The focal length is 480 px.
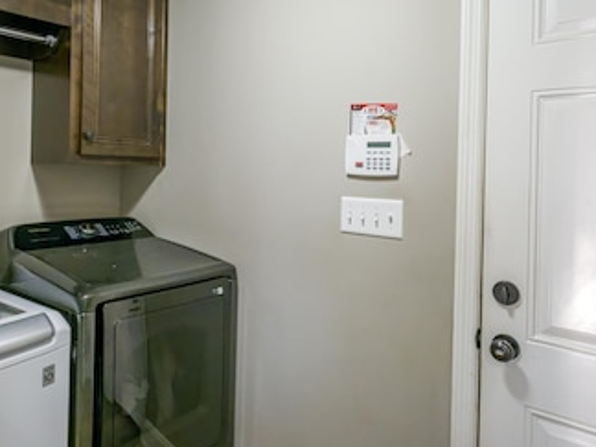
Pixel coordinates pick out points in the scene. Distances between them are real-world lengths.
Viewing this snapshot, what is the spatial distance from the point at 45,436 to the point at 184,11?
1720mm

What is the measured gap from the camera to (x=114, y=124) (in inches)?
75.1

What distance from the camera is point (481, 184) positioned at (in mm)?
1417

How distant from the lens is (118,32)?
1.89 metres

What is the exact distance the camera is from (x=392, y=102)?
1549mm

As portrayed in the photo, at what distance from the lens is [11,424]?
1207 millimetres

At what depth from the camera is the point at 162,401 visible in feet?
5.49

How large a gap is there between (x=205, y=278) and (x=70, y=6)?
1.16 m

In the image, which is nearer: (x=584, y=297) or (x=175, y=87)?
(x=584, y=297)

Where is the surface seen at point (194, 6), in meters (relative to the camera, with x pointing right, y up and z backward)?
(-0.46, 0.94, -2.01)

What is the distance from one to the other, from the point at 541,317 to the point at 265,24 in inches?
52.1

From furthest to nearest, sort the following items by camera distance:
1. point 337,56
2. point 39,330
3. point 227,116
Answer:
point 227,116, point 337,56, point 39,330

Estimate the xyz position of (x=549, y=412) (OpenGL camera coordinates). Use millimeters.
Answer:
(630, -484, -1368)

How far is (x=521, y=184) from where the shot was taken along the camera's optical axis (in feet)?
4.49

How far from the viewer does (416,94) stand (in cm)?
151

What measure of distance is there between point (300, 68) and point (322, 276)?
0.74 meters

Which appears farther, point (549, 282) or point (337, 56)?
point (337, 56)

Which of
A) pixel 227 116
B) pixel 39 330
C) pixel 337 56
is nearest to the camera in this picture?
pixel 39 330

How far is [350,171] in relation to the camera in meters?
1.63

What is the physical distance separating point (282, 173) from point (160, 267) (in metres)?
0.57

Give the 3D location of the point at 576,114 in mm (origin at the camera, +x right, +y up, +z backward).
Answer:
(674, 273, -1295)

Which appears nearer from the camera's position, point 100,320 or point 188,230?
point 100,320

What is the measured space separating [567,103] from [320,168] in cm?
72
